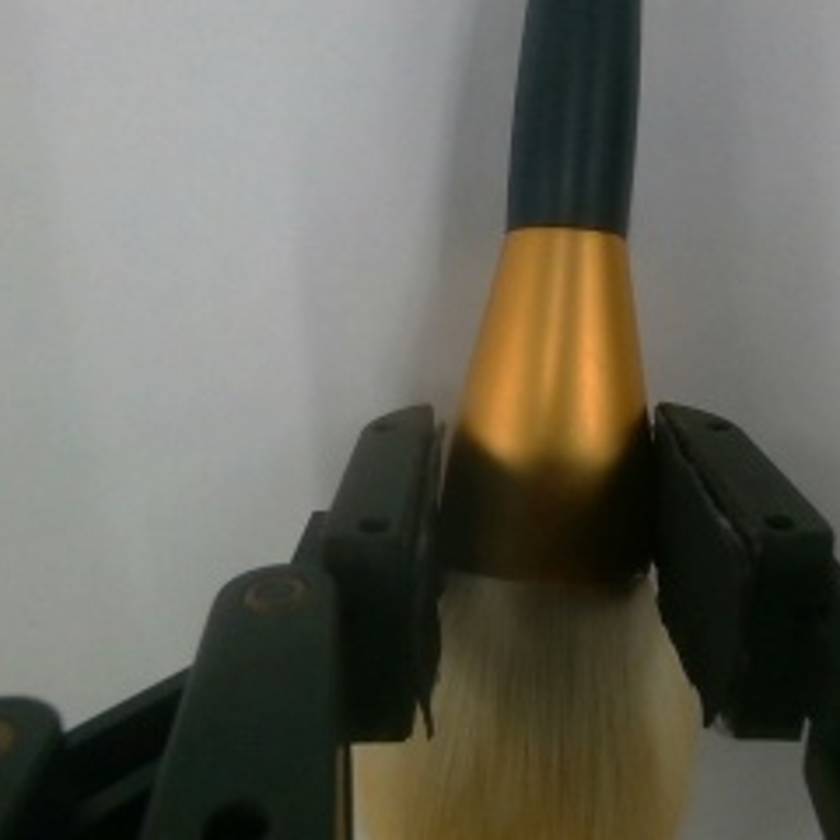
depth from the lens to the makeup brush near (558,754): 0.080 m.
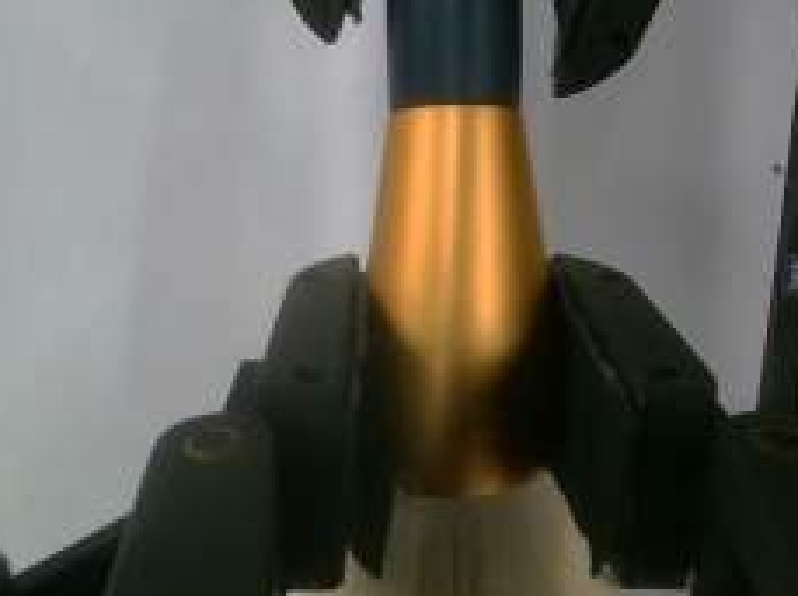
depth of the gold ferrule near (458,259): 0.081 m.
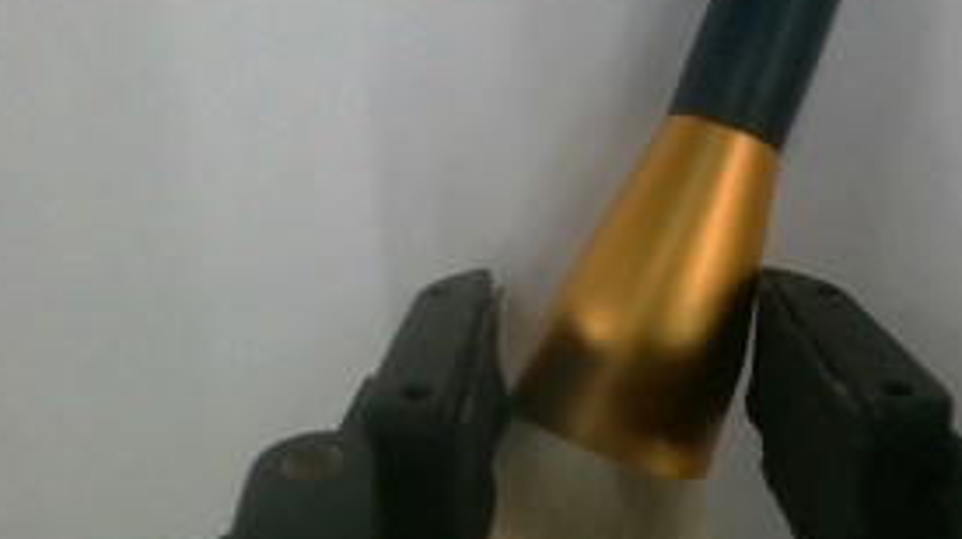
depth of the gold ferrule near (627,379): 0.083 m.
